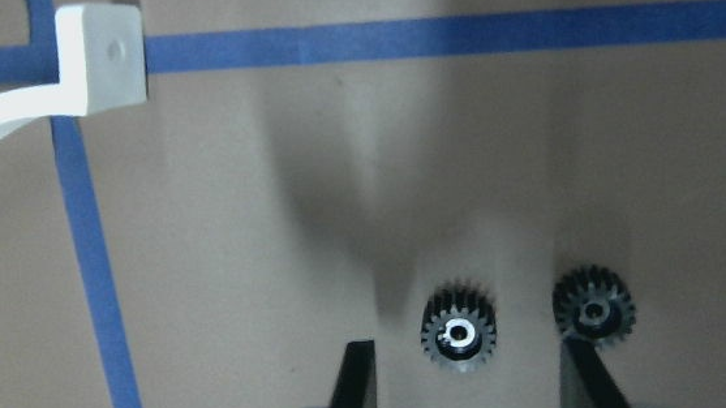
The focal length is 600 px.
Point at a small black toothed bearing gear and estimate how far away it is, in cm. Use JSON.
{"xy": [459, 317], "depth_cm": 18.3}
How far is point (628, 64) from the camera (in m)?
0.171
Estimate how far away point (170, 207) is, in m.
0.188
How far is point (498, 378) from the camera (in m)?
0.200
